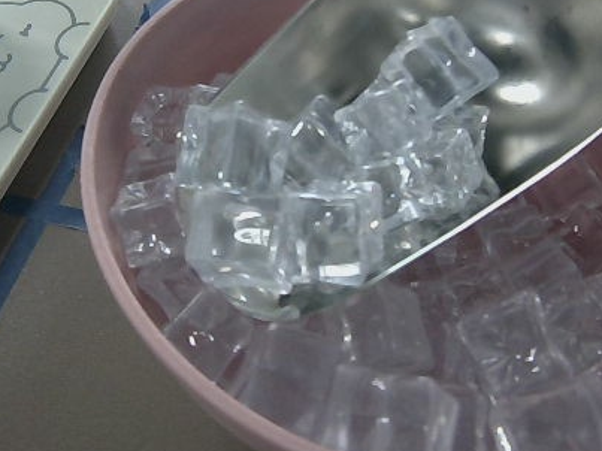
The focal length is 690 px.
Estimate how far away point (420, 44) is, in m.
0.217
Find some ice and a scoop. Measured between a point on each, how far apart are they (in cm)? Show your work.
Ice: pixel (142, 211), depth ≈ 20.2 cm
Scoop: pixel (557, 32), depth ≈ 21.3 cm
Offset across the image ≈ 13.6 cm
Depth offset = 21.3 − 20.2 = 1.1 cm
Straight-line distance = √(offset across the image² + depth offset²) = √(13.6² + 1.1²) = 13.6 cm
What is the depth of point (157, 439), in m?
0.239
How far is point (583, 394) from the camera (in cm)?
18.1
